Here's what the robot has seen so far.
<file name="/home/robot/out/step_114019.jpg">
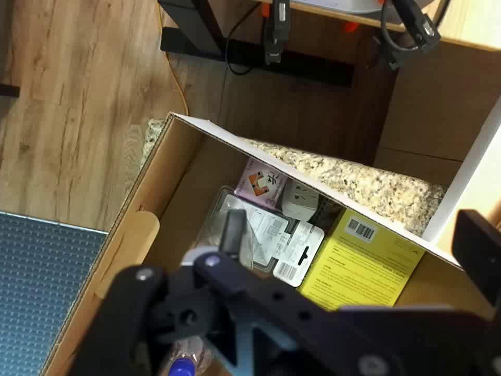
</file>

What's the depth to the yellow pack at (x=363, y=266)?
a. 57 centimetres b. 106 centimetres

a

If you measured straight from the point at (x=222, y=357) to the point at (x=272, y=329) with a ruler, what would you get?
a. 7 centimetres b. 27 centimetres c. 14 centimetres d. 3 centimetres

d

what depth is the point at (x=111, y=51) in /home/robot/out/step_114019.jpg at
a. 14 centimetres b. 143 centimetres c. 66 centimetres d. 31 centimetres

b

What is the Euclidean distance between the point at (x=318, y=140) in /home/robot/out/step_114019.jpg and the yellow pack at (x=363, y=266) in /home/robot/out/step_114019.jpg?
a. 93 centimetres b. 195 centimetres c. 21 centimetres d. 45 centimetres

a

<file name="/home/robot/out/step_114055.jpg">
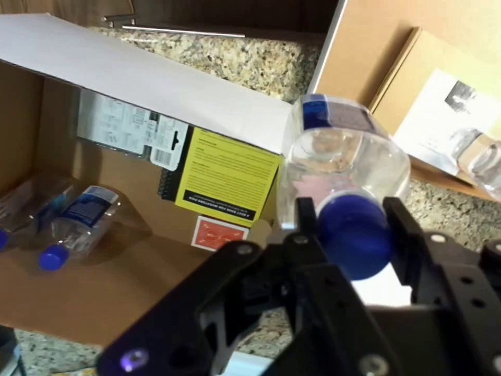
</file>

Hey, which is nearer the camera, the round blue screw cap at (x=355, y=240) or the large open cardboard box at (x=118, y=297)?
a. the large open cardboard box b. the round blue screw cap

b

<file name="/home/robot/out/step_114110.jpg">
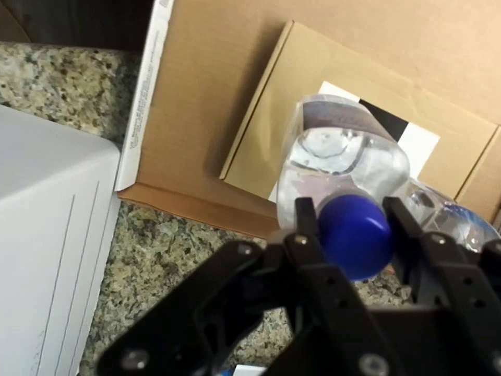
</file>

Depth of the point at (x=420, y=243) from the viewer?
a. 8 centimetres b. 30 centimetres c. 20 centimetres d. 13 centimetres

d

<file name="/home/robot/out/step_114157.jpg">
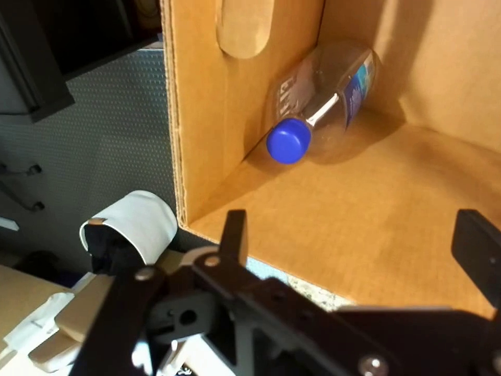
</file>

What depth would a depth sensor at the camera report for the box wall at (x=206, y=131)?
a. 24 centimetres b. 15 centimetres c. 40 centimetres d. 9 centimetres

a

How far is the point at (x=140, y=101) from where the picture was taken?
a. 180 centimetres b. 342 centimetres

a

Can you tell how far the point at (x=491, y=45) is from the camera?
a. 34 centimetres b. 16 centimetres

a

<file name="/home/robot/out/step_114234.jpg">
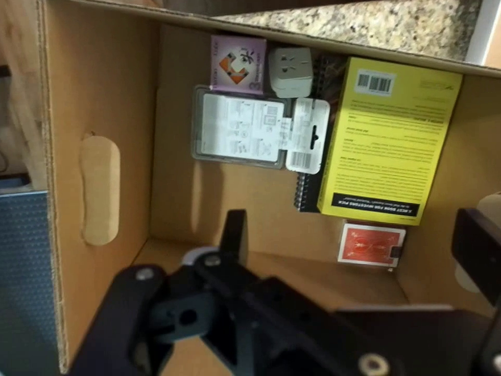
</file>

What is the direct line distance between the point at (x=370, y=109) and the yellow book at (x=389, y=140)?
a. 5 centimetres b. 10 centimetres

a

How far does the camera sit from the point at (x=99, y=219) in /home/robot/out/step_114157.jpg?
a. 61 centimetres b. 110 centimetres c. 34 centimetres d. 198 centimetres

d

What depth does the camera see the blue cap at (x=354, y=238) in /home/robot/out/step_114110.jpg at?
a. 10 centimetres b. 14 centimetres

b

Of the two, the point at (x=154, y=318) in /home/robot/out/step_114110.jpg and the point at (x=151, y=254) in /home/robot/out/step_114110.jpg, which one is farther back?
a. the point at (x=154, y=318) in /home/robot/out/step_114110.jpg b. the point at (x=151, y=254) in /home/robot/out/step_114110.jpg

b

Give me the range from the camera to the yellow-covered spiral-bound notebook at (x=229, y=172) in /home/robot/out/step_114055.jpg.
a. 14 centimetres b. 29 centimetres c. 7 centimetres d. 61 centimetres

d

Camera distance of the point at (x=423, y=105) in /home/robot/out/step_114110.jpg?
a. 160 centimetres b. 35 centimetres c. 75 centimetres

b

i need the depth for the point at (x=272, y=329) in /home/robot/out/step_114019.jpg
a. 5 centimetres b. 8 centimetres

b

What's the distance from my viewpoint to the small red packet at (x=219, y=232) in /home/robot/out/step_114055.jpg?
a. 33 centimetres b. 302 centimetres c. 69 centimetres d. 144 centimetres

c

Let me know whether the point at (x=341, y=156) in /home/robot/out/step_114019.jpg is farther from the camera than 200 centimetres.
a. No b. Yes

a

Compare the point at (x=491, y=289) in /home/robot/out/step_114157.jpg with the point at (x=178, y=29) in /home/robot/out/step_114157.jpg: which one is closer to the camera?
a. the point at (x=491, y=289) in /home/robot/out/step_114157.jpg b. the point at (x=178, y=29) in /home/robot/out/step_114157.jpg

a

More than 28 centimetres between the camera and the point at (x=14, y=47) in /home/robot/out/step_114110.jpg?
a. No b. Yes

b

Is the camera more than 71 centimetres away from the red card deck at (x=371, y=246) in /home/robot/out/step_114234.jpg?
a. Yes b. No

b

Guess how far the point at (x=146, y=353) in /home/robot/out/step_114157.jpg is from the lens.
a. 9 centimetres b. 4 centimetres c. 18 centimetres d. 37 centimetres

a

